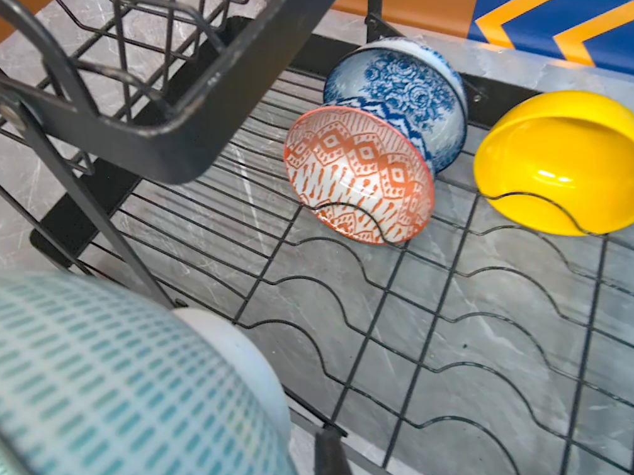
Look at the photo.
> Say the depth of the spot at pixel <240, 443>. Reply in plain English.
Measured from the camera, the spot at pixel <240, 443> is 2.5 inches away.
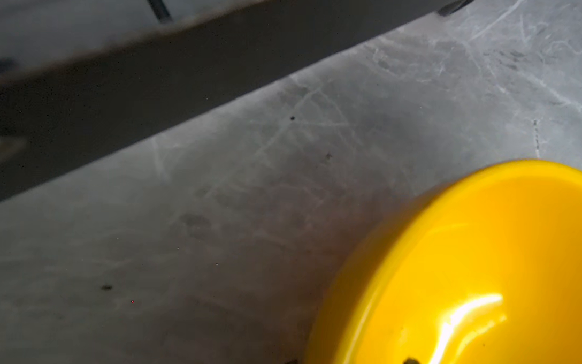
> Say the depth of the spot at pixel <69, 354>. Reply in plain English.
Measured from the camera, the spot at pixel <69, 354> is 4.2 inches away.
